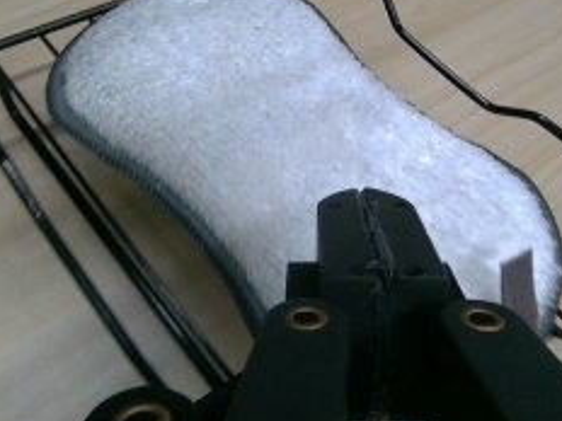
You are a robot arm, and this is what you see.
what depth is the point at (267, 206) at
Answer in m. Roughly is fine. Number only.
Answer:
0.14
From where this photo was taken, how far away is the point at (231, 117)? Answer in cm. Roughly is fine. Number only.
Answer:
15
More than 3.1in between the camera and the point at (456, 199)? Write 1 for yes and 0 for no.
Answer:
1
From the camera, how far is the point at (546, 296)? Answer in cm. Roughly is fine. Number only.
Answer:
14
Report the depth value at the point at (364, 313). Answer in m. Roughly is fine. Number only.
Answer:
0.08
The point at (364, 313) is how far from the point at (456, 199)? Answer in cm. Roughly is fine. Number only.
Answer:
8
